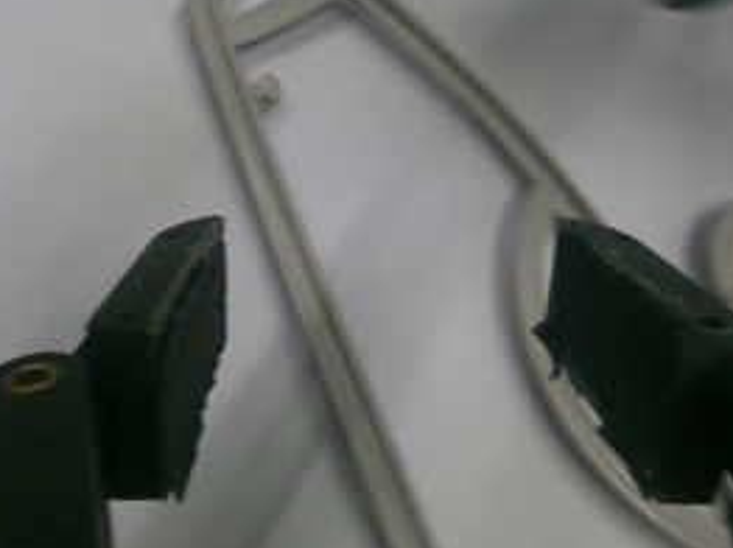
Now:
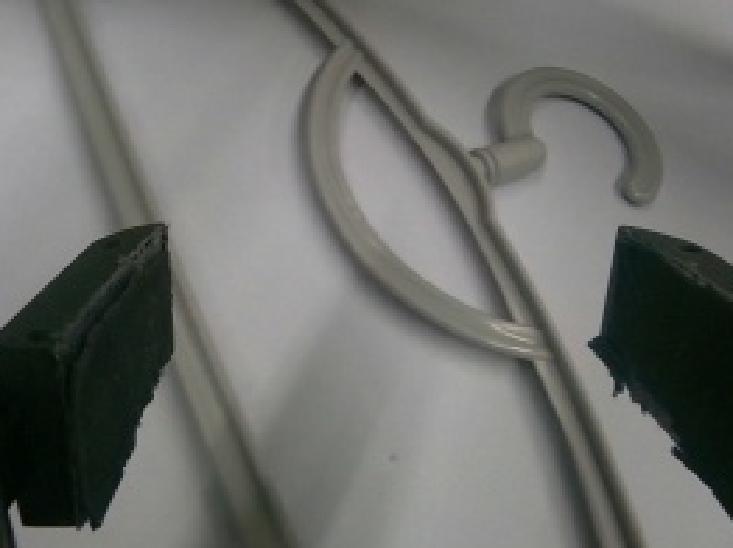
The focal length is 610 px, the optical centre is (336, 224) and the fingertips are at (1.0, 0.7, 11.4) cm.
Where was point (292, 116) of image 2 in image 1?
[490, 265]
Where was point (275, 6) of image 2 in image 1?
[463, 126]
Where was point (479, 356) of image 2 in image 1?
out of view
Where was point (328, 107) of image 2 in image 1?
[531, 257]
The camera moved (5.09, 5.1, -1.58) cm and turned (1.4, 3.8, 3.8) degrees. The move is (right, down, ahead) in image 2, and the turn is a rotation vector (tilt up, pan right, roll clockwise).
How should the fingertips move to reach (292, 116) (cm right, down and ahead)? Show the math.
Same point in image 1: (490, 265)
Lens distortion: small
With the camera's turn undone = (490, 265) rotated by (-1.4, -3.8, -3.8) degrees = (451, 270)
Disparity in x = 451 − 292 = 159 px
Pixels from centre = 451 − 336 = 115 px
Depth = (focal length × move right − pixels from centre × move ahead) ÷ disparity = (610 × 5.09 − 115 × (-1.58)) ÷ 159 = (3104.9 − (-181.7)) ÷ 159 = 3286.6 ÷ 159 = 20.7 cm
Right of the camera = (x − centre x) × depth ÷ focal length = (292 − 336) × 20.7 ÷ 610 = -1.5 cm
Down from the camera = (y − centre y) × depth ÷ focal length = (116 − 224) × 20.7 ÷ 610 = -3.7 cm
Offset = (right, down, depth) − fingertips = (-1.5, -3.7, 20.7) − (1.0, 0.7, 11.4) = (-2.5, -4.4, 9.3) cm
Would the fingertips close on that exact spot? no
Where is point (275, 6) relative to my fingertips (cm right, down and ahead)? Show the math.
Same point in image 1: (463, 126)
Lens distortion: small
With the camera's turn undone = (463, 126) rotated by (-1.4, -3.8, -3.8) degrees = (415, 135)
Disparity in x = 415 − 275 = 140 px
Pixels from centre = 415 − 336 = 79 px
Depth = (focal length × move right − pixels from centre × move ahead) ÷ disparity = (610 × 5.09 − 79 × (-1.58)) ÷ 140 = (3104.9 − (-124.82)) ÷ 140 = 3229.72 ÷ 140 = 23.1 cm
Right of the camera = (x − centre x) × depth ÷ focal length = (275 − 336) × 23.1 ÷ 610 = -2.3 cm
Down from the camera = (y − centre y) × depth ÷ focal length = (6 − 224) × 23.1 ÷ 610 = -8.3 cm
Offset = (right, down, depth) − fingertips = (-2.3, -8.3, 23.1) − (1.0, 0.7, 11.4) = (-3.3, -9.0, 11.7) cm
Would the fingertips close on that exact spot? no
